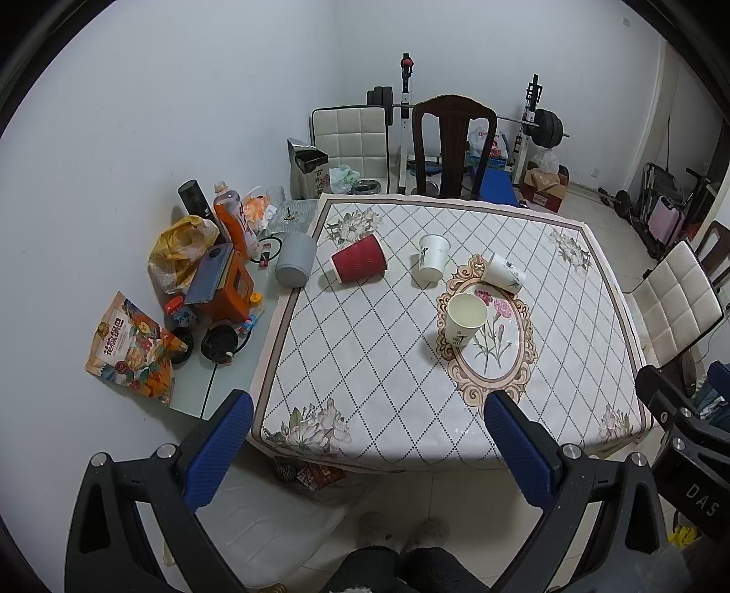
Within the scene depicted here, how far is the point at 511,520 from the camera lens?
2.666 ft

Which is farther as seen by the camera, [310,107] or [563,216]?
[563,216]

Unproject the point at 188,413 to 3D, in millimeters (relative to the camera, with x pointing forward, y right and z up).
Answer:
(473, -376, -220)

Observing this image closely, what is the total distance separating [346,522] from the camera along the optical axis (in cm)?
89.0

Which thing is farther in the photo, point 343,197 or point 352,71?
point 352,71

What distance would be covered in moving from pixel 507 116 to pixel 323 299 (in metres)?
2.430

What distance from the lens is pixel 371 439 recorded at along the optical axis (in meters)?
0.436

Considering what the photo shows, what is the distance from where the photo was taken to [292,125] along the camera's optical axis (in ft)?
3.518

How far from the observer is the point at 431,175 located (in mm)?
2201

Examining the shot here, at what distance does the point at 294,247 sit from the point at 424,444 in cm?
47.9

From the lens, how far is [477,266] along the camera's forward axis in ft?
2.097

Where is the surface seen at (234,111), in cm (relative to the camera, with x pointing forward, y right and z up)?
(65.5, -42.3, 63.1)

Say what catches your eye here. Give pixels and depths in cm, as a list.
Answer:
- red ribbed cup [359, 266]: 58.5 cm
- orange box [228, 292]: 51.4 cm
- grey cylinder [295, 260]: 58.3 cm
- cream cup [466, 318]: 46.1 cm
- white printed cup [503, 273]: 55.1 cm
- patterned table [365, 374]: 50.5 cm

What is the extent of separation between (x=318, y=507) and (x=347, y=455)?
297 mm

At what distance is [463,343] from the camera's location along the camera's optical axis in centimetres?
50.9

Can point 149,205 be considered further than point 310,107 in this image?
No

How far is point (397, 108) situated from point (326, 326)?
2025 mm

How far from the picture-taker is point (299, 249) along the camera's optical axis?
600 millimetres
